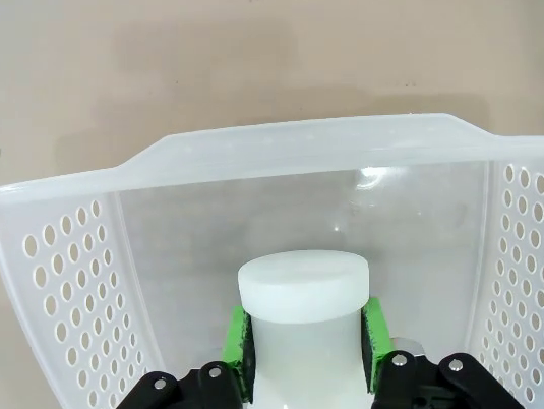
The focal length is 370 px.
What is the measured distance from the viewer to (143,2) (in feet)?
0.464

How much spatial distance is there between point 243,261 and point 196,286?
0.028m

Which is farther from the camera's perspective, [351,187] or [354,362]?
[351,187]

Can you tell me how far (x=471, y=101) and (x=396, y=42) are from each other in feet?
0.146

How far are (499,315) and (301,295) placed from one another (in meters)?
0.114

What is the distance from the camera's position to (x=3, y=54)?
147mm

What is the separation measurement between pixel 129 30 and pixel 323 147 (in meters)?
0.117

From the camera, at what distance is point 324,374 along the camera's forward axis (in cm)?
12.8

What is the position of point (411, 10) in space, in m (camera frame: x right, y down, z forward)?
(0.060, -0.086, 0.139)

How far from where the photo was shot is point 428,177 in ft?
0.517

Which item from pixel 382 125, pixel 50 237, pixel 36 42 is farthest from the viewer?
pixel 36 42

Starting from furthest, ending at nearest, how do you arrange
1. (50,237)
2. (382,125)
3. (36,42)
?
(36,42), (50,237), (382,125)

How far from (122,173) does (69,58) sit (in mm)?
105

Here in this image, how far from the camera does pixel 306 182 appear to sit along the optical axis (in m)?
0.161

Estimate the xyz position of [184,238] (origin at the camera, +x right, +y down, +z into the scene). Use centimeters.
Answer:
(-4.1, 1.6, 17.0)

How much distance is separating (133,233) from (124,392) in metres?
0.079

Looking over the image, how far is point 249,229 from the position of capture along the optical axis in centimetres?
16.8

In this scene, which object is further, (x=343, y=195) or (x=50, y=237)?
(x=343, y=195)

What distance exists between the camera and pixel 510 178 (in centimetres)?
14.3

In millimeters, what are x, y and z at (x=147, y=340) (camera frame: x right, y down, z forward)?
(-69, 73, 184)

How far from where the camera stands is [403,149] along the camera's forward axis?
0.084m

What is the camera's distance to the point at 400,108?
0.495ft

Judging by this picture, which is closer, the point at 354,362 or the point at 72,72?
the point at 354,362
